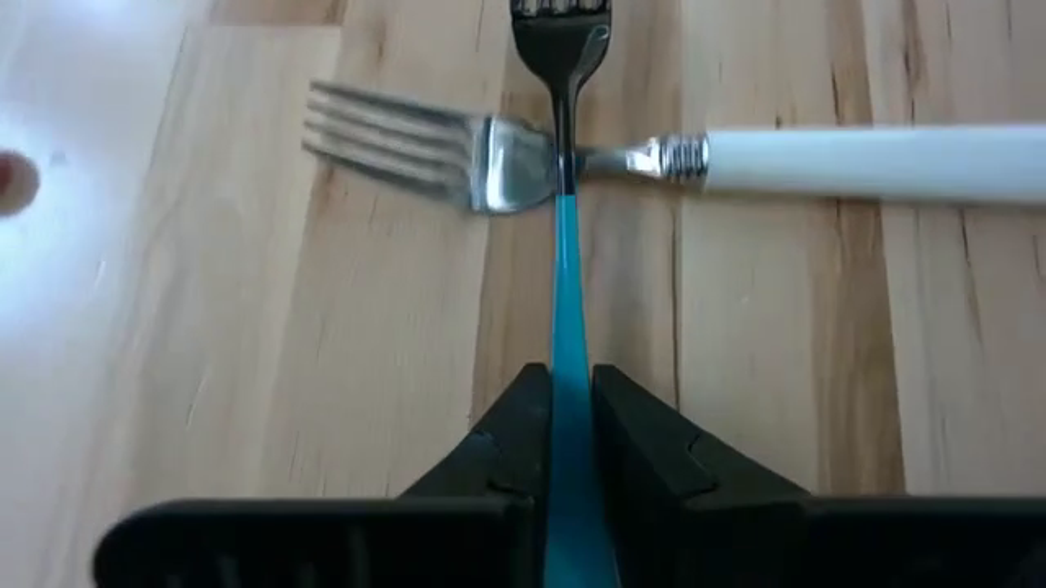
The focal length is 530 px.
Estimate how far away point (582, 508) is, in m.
0.087
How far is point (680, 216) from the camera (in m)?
0.121
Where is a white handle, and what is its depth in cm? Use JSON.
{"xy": [950, 164], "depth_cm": 11.2}
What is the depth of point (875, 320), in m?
0.113
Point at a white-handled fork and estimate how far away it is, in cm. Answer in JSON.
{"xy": [463, 157], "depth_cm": 12.7}
